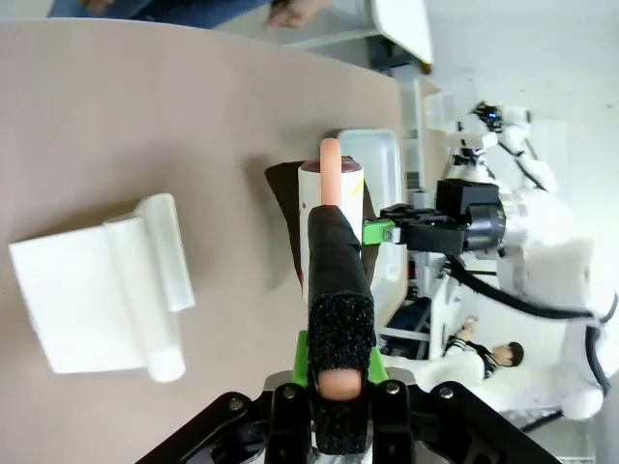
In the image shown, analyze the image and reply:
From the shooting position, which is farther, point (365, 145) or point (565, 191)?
point (565, 191)

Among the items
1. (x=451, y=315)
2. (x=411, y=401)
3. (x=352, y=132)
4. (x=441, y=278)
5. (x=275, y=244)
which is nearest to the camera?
(x=411, y=401)

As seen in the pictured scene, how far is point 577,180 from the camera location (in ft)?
9.072

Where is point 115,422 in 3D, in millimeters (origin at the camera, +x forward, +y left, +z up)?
(248, 172, -165)

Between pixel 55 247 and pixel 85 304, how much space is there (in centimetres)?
4.2

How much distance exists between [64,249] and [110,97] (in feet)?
0.429

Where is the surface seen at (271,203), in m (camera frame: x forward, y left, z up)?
(0.429, 0.047, 0.041)

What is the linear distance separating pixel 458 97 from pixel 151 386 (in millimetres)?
3772

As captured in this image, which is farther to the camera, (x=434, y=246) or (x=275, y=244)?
(x=275, y=244)

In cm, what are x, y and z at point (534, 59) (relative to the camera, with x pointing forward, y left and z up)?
(266.6, -223.6, 176.7)

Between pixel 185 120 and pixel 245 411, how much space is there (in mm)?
281

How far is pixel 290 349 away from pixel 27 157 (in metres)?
0.406

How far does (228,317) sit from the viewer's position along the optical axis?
376 millimetres

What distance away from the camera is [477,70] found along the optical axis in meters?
3.041

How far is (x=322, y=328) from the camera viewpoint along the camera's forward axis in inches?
4.13

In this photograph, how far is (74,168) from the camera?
218mm

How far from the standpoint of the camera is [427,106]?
1724 millimetres

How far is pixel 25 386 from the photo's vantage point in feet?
0.592

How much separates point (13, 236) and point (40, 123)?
3.21 inches

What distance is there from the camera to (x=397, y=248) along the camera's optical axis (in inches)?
32.46

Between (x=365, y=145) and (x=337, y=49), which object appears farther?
(x=337, y=49)

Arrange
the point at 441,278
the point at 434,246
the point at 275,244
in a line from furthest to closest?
the point at 441,278 > the point at 275,244 > the point at 434,246

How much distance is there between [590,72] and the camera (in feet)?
7.740
